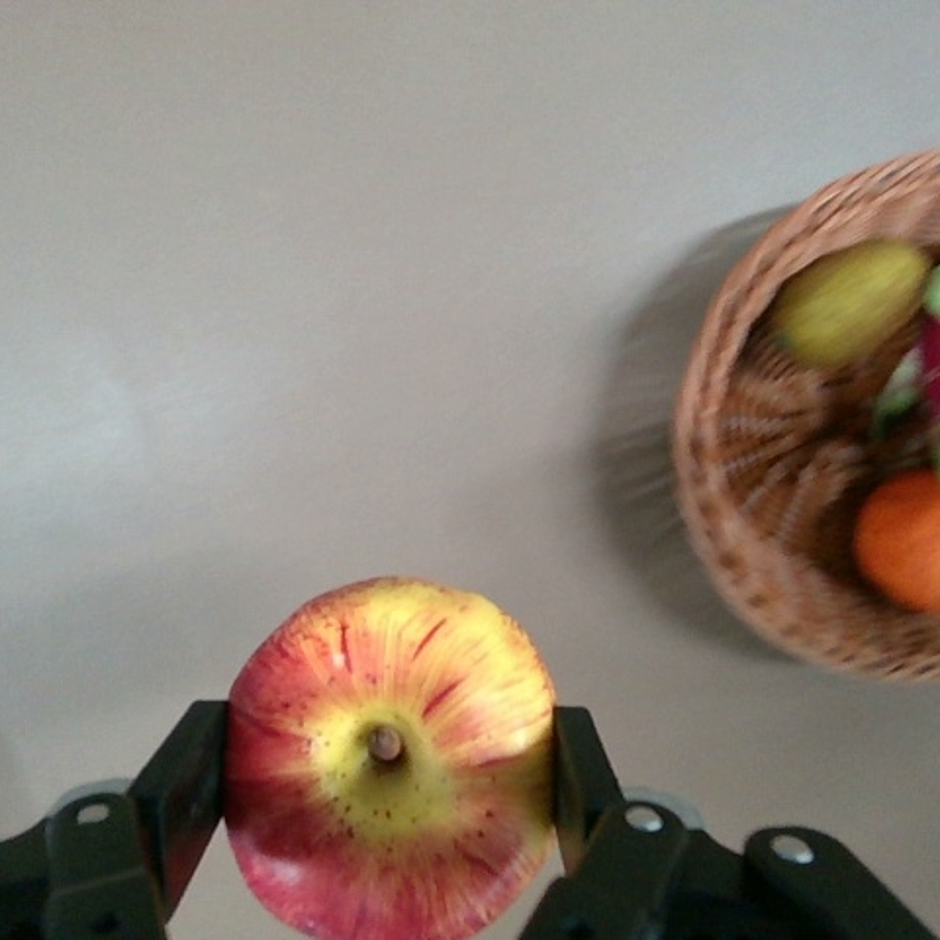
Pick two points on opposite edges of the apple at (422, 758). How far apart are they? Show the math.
Physical size ≈ 6.0 cm
Endpoints: (226, 758), (551, 758)
Size in pixels = 551 - 226 = 325 px
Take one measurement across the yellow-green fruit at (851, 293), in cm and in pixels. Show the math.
Physical size ≈ 4.6 cm
Endpoints: (826, 256), (882, 341)
Size in pixels = √((882 - 826)² + (341 - 256)²) = 102 px
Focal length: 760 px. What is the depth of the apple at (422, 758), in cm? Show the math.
Depth = focal length × physical size / size in pixels = 760 × 6.0 / 325 = 14.0 cm
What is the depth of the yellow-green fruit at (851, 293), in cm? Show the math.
Depth = focal length × physical size / size in pixels = 760 × 4.6 / 102 = 34.3 cm
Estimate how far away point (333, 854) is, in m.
0.132
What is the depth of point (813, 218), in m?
0.328
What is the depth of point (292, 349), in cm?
39.8
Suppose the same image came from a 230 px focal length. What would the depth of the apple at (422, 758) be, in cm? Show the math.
Depth = focal length × physical size / size in pixels = 230 × 6.0 / 325 = 4.2 cm
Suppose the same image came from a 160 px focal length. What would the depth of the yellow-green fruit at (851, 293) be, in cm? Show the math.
Depth = focal length × physical size / size in pixels = 160 × 4.6 / 102 = 7.2 cm
